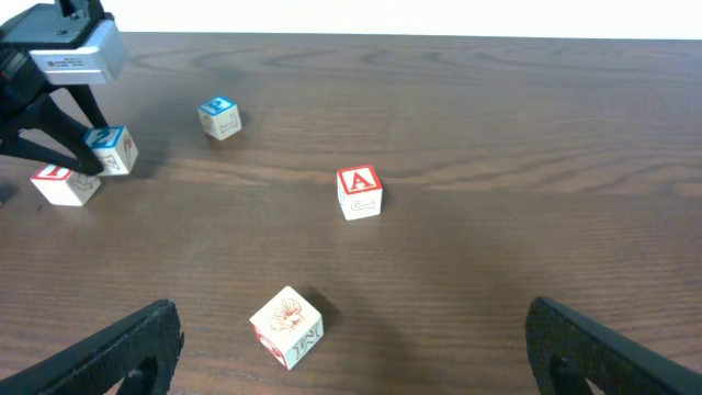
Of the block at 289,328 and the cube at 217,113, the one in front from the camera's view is the block.
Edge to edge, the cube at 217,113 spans 4.0 cm.
